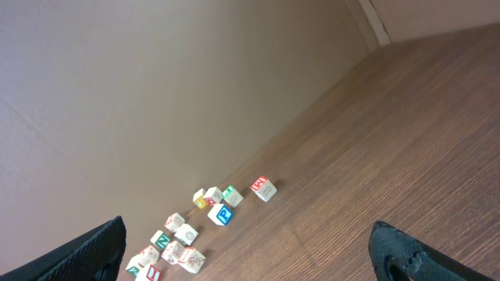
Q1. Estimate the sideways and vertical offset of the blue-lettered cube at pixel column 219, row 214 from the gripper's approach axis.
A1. left: 2.2 in, then down: 10.3 in

